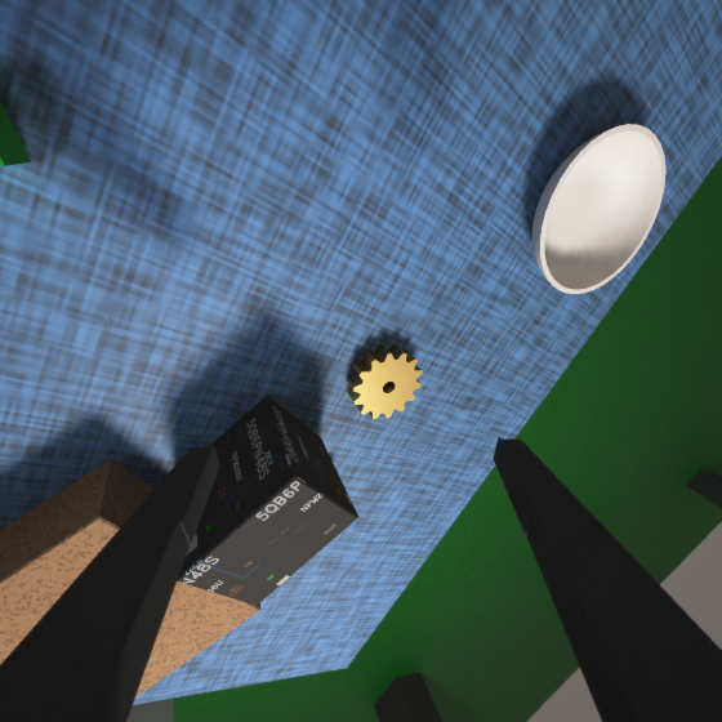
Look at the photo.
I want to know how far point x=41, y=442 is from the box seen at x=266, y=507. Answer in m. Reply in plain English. About 0.11 m.
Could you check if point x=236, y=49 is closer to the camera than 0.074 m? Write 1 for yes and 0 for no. 0
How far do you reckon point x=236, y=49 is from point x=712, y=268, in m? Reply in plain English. Close to 1.99 m.
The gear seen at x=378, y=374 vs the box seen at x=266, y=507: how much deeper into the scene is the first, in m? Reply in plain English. 0.06 m.
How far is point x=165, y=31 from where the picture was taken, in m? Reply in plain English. Looks like 0.13 m.
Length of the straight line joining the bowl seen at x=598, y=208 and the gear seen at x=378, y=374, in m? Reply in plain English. The distance is about 0.17 m.
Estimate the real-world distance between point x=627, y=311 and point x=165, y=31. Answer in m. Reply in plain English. Roughly 1.67 m in a straight line.
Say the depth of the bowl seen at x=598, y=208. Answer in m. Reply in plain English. The bowl seen at x=598, y=208 sits about 0.24 m away.
